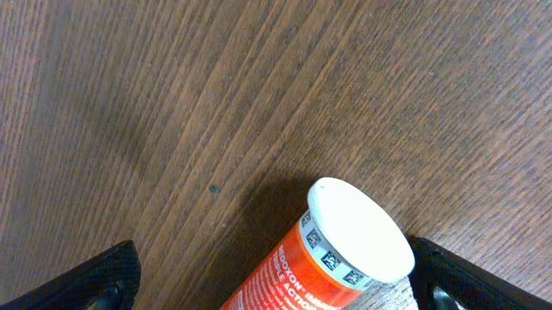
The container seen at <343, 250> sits 3.3 centimeters from the gripper's fingertips.
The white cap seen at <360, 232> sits 3.4 centimeters from the gripper's fingertips.
